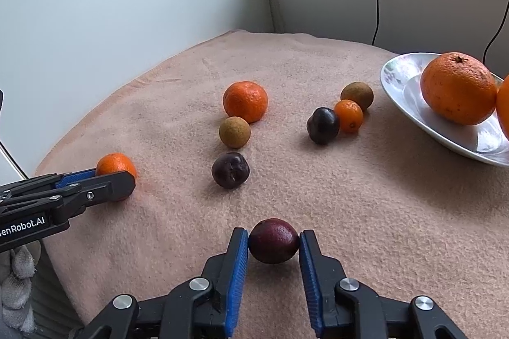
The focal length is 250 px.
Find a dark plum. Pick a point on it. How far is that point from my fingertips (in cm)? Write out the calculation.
Where the fingertips would meet: pixel (272, 241), depth: about 12.9 cm
Dark plum: pixel (230, 170), depth: about 16.1 cm
Forward = object depth - fingertip depth = 16.1 - 12.9 = 3.2 cm
Right of the fingertips: about -2.7 cm
Down from the fingertips: about -3.8 cm
Total distance = sqrt(forward^2 + right^2 + down^2) = sqrt(3.2^2 + (-2.7)^2 + (-3.8)^2) = 5.7 cm
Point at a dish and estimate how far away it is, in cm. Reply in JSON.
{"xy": [396, 78], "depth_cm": 20.3}
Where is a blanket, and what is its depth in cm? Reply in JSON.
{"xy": [412, 225], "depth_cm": 12.6}
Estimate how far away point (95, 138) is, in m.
0.257
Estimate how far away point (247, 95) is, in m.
0.209
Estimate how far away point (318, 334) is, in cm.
6.5
